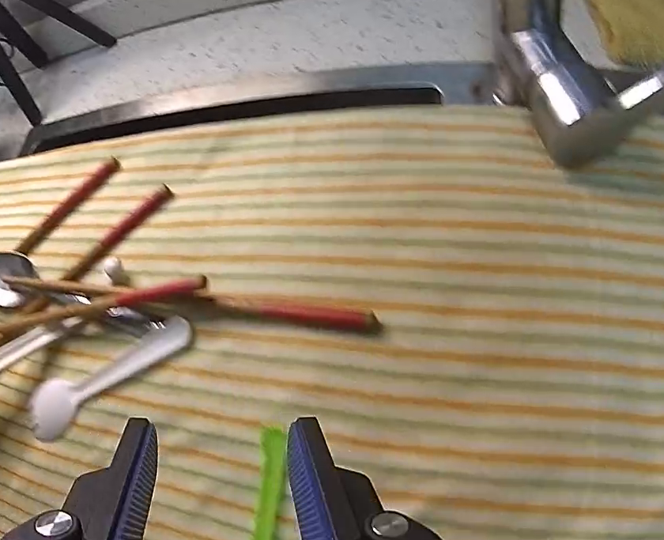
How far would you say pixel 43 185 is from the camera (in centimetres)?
28.4

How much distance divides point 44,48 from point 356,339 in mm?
438

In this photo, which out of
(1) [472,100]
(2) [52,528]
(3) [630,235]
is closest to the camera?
(2) [52,528]

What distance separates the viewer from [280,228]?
225 mm

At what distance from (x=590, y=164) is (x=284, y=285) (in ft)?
0.505

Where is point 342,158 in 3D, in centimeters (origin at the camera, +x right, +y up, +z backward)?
(0.6, 5.4, -23.4)

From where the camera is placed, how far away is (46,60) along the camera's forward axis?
41.0 cm

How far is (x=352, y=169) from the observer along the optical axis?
9.06 inches

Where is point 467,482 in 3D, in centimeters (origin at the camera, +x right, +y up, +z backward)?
(5.3, -7.6, -16.4)

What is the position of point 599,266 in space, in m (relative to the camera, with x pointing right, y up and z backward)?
(0.114, 0.003, -0.184)

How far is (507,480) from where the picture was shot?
0.161 meters

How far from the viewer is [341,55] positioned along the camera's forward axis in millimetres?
316

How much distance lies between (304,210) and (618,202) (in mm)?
147

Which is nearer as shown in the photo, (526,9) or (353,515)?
(353,515)

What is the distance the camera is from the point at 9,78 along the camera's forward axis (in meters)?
0.328

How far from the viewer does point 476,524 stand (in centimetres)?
15.7

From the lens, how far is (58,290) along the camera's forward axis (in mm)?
235

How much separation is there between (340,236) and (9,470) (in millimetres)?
216

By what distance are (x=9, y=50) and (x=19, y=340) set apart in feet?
1.116

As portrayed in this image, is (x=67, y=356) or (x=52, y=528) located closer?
(x=52, y=528)

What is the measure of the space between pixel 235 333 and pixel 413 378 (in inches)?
3.15

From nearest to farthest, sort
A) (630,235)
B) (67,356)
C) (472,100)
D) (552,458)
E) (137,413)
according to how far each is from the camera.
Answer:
1. (552,458)
2. (630,235)
3. (137,413)
4. (67,356)
5. (472,100)

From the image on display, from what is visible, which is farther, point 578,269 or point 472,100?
point 472,100
